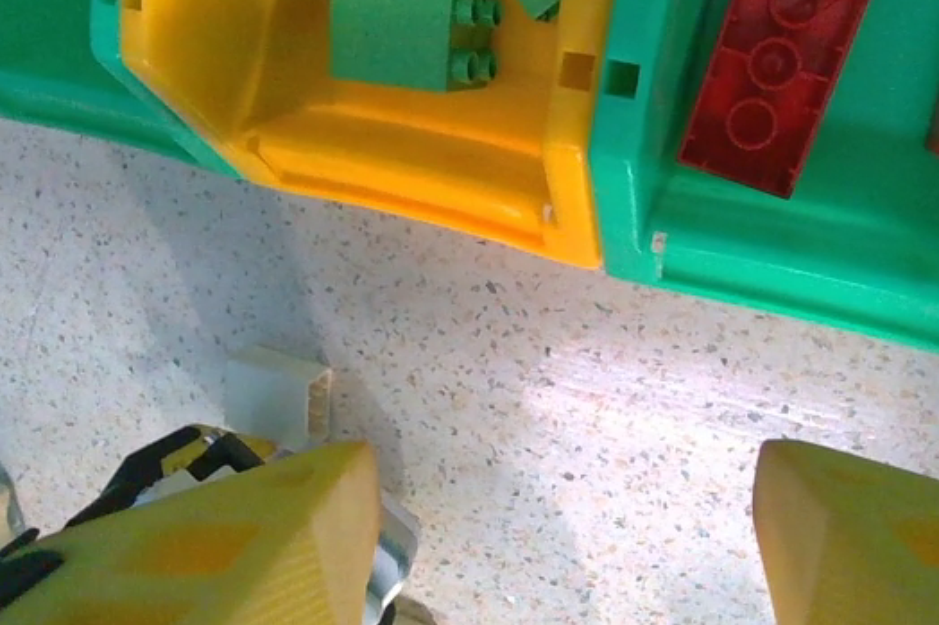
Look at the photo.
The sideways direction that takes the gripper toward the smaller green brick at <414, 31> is left.
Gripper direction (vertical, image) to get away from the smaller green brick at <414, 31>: down.
